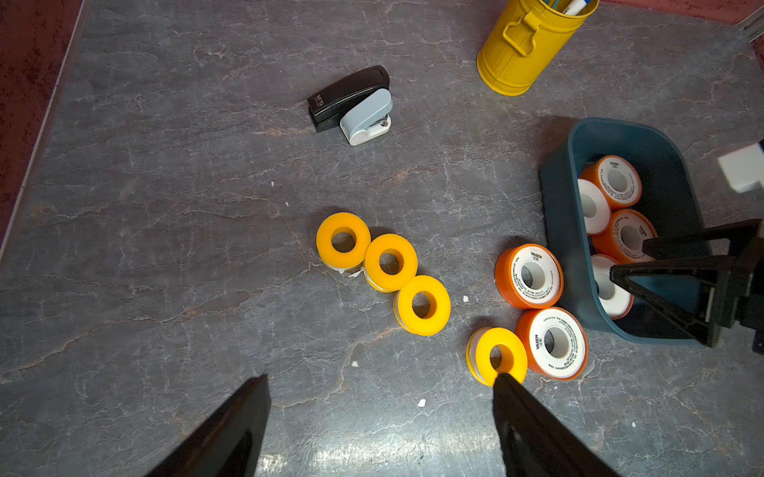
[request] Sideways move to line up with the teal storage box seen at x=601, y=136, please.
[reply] 28.8 centimetres to the right
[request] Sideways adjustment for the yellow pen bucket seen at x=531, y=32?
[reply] 18.0 centimetres to the right
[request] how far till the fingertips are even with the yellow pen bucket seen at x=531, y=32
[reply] Around 32.0 centimetres
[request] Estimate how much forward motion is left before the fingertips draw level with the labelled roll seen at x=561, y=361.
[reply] Around 13.9 centimetres
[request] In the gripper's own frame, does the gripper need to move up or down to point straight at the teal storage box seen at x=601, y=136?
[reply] Up
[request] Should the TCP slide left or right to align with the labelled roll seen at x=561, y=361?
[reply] Right
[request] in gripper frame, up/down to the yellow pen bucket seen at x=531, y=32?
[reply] 14.7 centimetres up
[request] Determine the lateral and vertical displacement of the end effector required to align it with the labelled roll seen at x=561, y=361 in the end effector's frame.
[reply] 19.8 centimetres to the right, then 15.7 centimetres down
